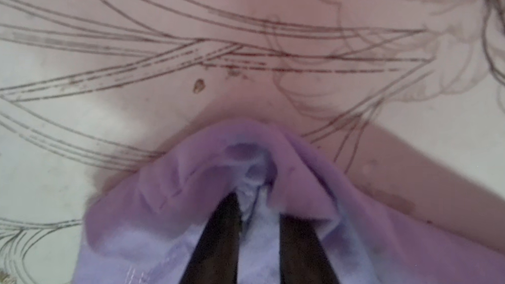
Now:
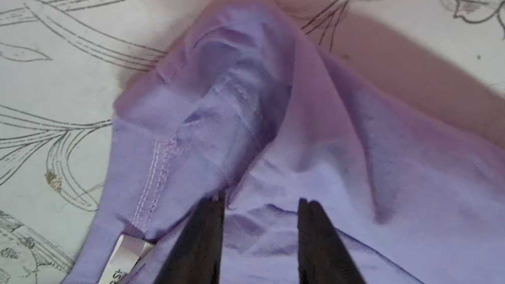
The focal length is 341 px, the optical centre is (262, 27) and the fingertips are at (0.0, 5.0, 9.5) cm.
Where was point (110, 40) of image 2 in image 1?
[74, 135]
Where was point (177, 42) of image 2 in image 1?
[164, 148]
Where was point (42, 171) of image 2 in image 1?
out of view
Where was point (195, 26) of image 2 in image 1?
[190, 138]
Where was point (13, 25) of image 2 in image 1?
out of view
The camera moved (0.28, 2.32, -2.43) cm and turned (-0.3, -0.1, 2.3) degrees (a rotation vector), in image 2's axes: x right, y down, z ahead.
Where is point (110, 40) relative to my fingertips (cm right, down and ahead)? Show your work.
Same point in image 1: (74, 135)
Lens distortion: small
Corrected for the turn = (74, 135) rotated by (0.3, 0.1, -2.3) degrees = (80, 140)
Disparity in y = 140 − 40 = 100 px
Pixels from centre = 140 − 27 = 113 px
Depth = (focal length × move down − pixels from centre × move ahead) / disparity = (341 × 2.32 − 113 × (-2.43)) / 100 = (791.12 − (-274.59)) / 100 = 1065.71 / 100 = 10.7 cm
Right of the camera = (x − centre x) × depth / focal length = (110 − 262) × 10.7 / 341 = -4.8 cm
Down from the camera = (y − centre y) × depth / focal length = (40 − 27) × 10.7 / 341 = 0.4 cm
Offset = (right, down, depth) − fingertips = (-4.8, 0.4, 10.7) − (0.0, 5.0, 9.5) = (-4.8, -4.6, 1.2) cm
Is that point where the fingertips would close? no
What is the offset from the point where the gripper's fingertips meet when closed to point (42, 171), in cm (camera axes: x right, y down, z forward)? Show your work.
Same point in image 1: out of view, so can't triangulate
Depth by eye ≈ 13.5 cm
Right of the camera ≈ -8.7 cm
Down from the camera ≈ 5.4 cm
Offset = (right, down, depth) − fingertips = (-8.7, 5.4, 13.5) − (0.0, 5.0, 9.5) = (-8.7, 0.4, 4.0) cm
Is that point where the fingertips would close? no
